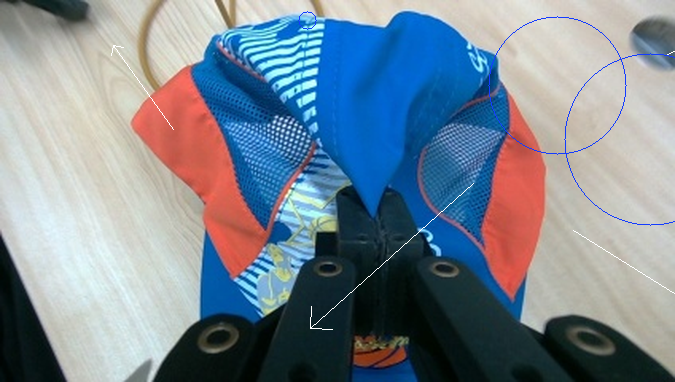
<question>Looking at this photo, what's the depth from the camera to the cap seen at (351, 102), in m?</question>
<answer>0.105 m.</answer>
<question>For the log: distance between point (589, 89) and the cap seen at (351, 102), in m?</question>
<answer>0.265 m.</answer>
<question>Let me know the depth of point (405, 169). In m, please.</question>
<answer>0.131 m.</answer>
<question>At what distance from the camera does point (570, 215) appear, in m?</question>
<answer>0.248 m.</answer>
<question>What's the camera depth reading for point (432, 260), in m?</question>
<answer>0.075 m.</answer>
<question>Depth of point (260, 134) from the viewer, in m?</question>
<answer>0.131 m.</answer>
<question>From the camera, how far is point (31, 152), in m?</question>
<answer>0.273 m.</answer>
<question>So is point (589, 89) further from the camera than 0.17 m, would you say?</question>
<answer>Yes.</answer>
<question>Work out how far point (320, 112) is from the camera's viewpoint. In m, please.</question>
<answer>0.103 m.</answer>
